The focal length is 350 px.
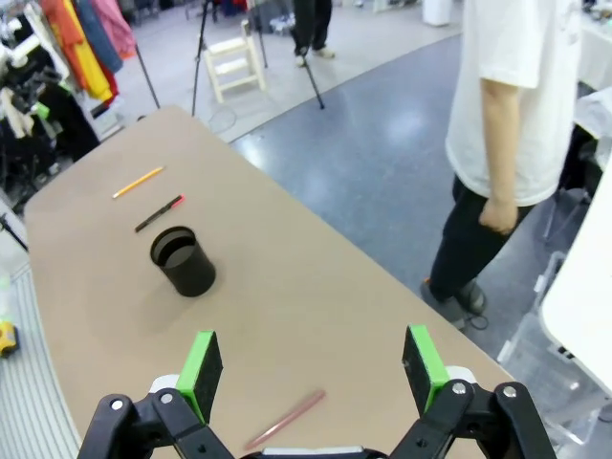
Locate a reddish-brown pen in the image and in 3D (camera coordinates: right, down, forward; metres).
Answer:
(284, 419), at (-0.031, 0.252, 0.442)

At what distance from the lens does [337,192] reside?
2.00 meters

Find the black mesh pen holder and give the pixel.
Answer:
(182, 260)

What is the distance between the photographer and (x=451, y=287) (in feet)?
3.94

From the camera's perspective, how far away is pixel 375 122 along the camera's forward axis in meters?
2.38

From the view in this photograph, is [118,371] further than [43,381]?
No

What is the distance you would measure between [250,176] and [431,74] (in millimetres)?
2749

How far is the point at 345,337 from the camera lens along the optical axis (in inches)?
20.12

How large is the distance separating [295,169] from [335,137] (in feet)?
1.33

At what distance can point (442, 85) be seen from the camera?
2645 mm

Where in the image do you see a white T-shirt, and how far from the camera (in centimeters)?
(485, 57), 47.4 centimeters

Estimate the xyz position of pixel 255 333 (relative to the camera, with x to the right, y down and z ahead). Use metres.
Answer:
(-0.080, 0.149, 0.531)

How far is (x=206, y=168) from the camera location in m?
0.79

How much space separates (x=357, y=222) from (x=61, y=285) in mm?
1480

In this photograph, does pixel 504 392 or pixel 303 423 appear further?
pixel 303 423

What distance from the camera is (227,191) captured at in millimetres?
730

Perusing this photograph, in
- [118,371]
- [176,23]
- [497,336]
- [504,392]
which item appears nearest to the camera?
[504,392]

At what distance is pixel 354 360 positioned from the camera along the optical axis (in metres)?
0.49

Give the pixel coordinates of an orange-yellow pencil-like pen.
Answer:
[138, 182]

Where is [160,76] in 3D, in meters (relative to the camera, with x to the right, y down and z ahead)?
(-1.590, -1.760, 3.273)

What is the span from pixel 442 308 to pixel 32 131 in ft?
7.64
